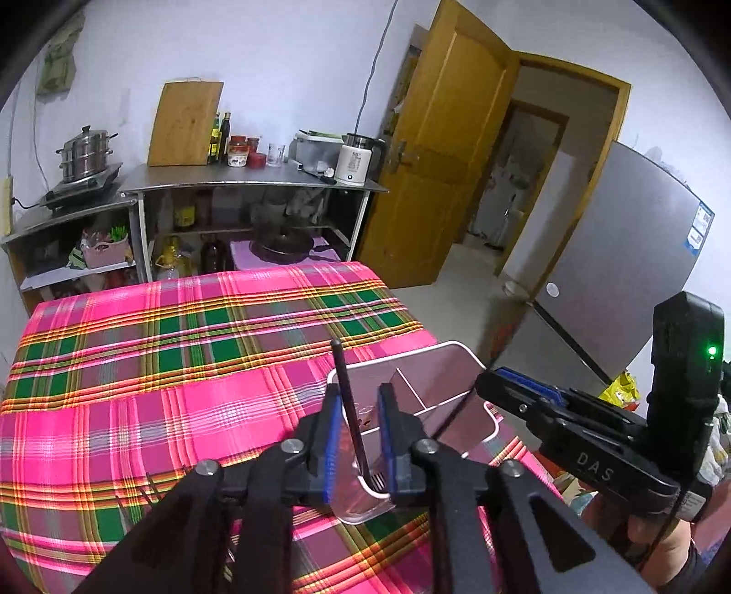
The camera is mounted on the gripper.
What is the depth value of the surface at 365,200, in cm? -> 127.3 centimetres
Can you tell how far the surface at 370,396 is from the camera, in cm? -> 25.2 centimetres
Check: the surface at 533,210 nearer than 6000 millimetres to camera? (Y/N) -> Y
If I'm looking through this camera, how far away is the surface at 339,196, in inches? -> 60.4 inches
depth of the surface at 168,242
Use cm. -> 116.5 centimetres
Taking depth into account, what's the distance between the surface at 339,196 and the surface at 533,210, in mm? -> 2097 millimetres
